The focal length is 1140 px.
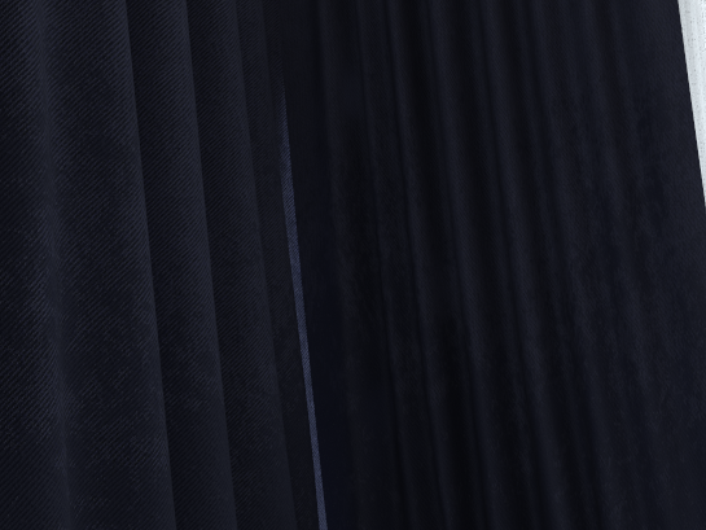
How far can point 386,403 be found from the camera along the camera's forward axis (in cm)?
200

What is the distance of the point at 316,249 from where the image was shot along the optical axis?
199cm

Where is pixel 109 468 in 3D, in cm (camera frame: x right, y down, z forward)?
(-28, 23, 132)

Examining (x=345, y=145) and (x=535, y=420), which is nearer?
(x=535, y=420)

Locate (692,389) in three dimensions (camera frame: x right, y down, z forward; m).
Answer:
(0.53, 0.19, 1.80)

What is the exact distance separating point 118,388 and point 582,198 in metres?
0.87

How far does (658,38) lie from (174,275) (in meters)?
0.87

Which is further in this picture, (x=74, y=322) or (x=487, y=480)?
(x=487, y=480)

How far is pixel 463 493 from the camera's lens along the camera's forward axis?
1.92 meters

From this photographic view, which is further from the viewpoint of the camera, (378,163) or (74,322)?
(378,163)

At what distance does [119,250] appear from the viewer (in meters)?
1.33

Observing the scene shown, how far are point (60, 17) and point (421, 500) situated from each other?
102cm

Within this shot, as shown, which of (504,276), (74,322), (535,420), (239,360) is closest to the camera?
(74,322)

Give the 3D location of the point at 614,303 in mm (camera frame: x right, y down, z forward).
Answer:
(416, 61, 1838)

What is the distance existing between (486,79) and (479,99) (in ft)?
0.11

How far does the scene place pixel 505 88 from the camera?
1.85m

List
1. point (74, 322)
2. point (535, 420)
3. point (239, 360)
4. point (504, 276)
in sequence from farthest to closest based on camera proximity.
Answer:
point (504, 276)
point (535, 420)
point (239, 360)
point (74, 322)

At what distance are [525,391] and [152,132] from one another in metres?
0.78

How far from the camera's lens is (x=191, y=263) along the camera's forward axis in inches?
58.8

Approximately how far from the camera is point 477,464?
1.94 metres

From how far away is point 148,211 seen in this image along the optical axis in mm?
1484

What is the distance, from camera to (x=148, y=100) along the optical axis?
148cm

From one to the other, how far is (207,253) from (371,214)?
542 mm
